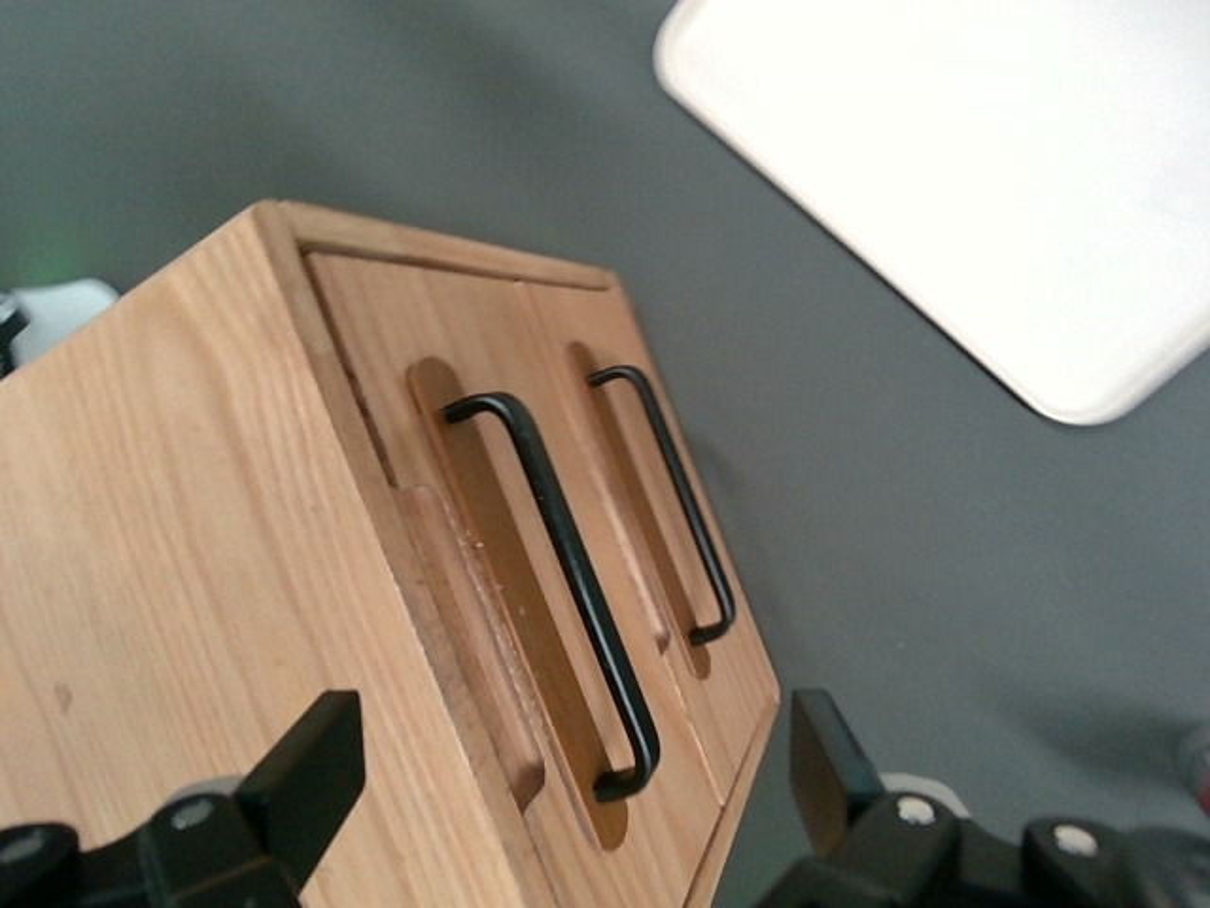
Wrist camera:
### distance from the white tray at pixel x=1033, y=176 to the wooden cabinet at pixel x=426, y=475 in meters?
Just about 0.407 metres.

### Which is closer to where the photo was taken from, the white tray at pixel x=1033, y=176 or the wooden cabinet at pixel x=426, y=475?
Closer: the wooden cabinet

